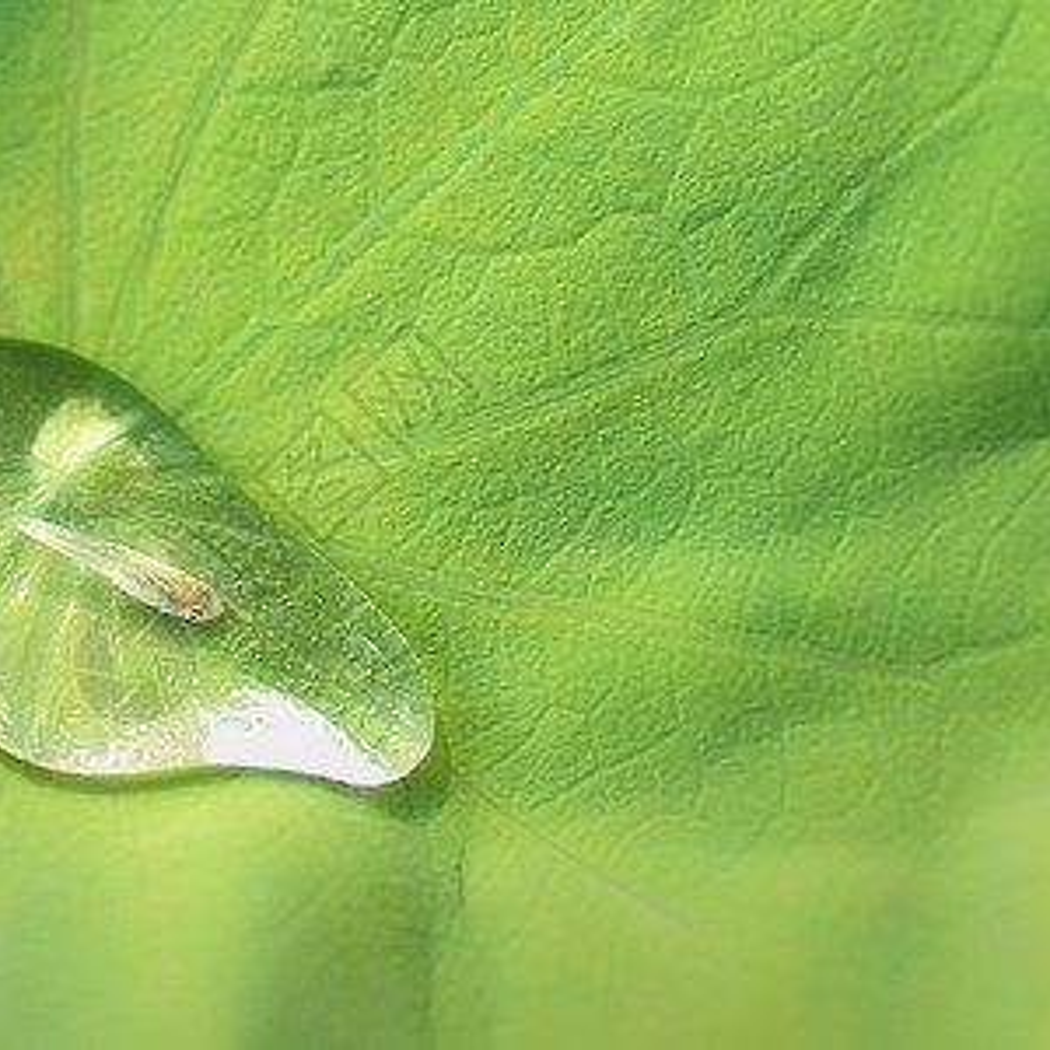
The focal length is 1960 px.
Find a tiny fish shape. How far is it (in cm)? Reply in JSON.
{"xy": [131, 572], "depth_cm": 14.5}
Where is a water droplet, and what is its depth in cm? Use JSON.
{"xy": [71, 596], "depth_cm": 14.5}
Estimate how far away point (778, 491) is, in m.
0.15
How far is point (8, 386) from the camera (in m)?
0.15
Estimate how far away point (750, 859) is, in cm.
14.5
